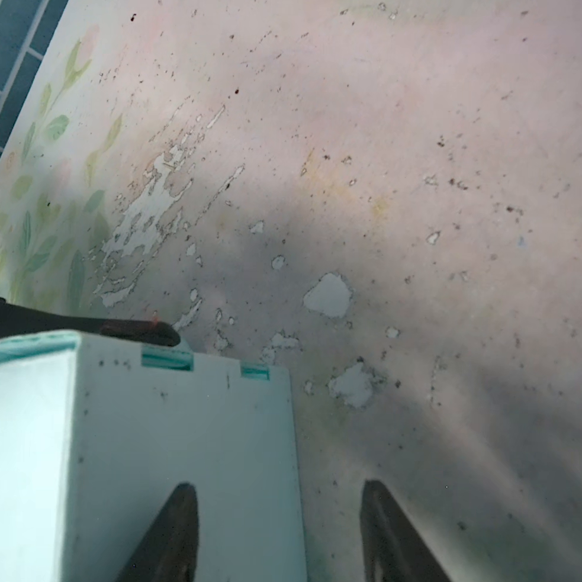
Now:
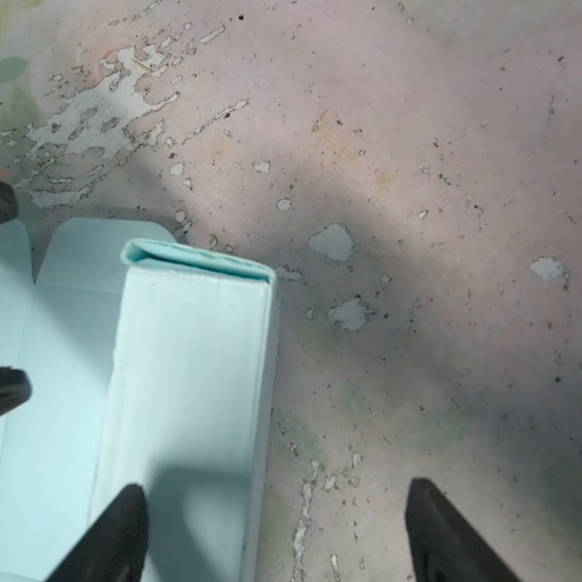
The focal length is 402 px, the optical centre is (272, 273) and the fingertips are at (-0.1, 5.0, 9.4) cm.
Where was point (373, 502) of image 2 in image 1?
out of view
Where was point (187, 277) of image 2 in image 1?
[6, 366]
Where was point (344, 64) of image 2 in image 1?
[327, 94]
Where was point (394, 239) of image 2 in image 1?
[398, 278]
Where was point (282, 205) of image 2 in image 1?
[276, 263]
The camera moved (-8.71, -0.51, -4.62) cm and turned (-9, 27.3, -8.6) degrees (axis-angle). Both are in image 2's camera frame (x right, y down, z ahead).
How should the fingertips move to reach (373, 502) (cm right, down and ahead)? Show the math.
Match in image 1: out of view, so can't triangulate
Depth by eye ≈ 18.7 cm
Right of the camera ≈ 4.7 cm
Down from the camera ≈ 10.0 cm
From the fingertips = (right, down, depth) - fingertips = (4.7, 10.0, 18.7) - (-0.1, 5.0, 9.4) = (4.8, 5.0, 9.3) cm
Would closing now pinch that exact spot? no
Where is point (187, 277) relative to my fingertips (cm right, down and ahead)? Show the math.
Match in image 1: (6, 366)
Lens distortion: small
Corrected for the turn = (6, 366) rotated by (9, -27.3, 8.6) degrees = (-448, 253)
Disparity in x = -448 - 187 = -635 px
Pixels from centre = -448 - 272 = -720 px
Depth = (focal length × move right - pixels from centre × move ahead) / disparity = (402 × (-8.71) - (-720) × (-4.62)) / (-635) = (-3501.42 - 3326.4) / (-635) = -6827.82 / (-635) = 10.8 cm
Right of the camera = (x - centre x) × depth / focal length = (187 - 272) × 10.8 / 402 = -2.3 cm
Down from the camera = (y - centre y) × depth / focal length = (277 - 273) × 10.8 / 402 = 0.1 cm
From the fingertips = (right, down, depth) - fingertips = (-2.3, 0.1, 10.8) - (-0.1, 5.0, 9.4) = (-2.2, -4.9, 1.4) cm
Would closing now pinch that exact spot? no
